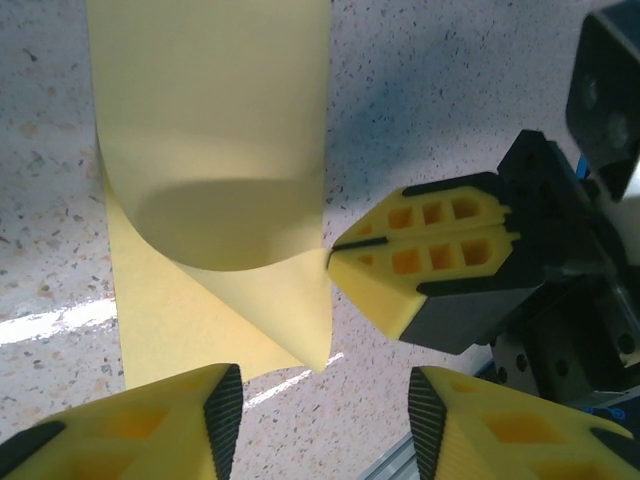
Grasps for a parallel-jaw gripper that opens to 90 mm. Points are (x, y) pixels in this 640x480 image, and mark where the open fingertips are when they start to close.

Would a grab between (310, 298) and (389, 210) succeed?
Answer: No

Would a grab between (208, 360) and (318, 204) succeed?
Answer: Yes

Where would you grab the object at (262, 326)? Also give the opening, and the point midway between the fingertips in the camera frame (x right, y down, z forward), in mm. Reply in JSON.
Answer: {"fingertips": [[235, 376], [330, 239]], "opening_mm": 78, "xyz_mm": [-16, 31, 184]}

